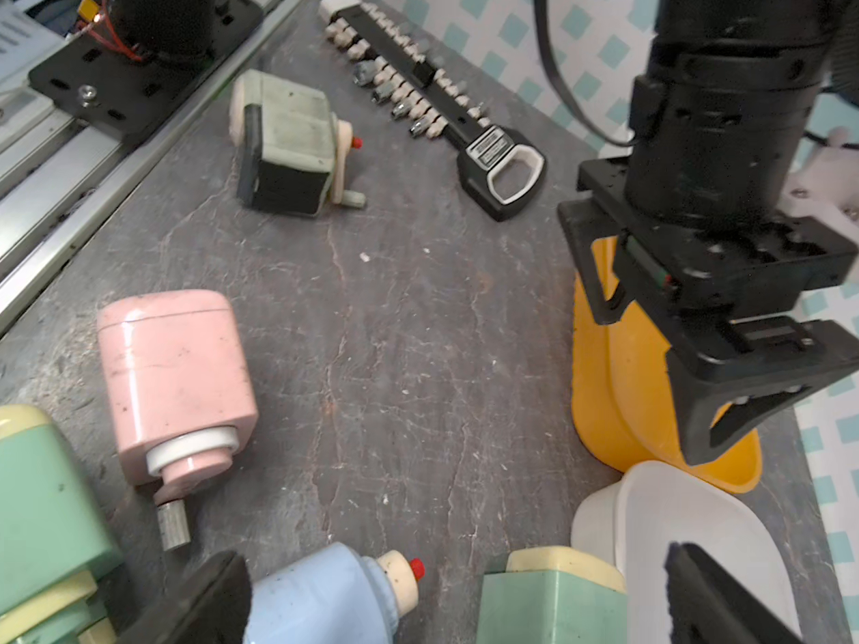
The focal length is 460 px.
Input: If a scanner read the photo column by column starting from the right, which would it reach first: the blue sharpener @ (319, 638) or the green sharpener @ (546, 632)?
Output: the green sharpener
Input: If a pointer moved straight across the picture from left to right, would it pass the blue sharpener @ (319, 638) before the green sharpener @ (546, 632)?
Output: yes
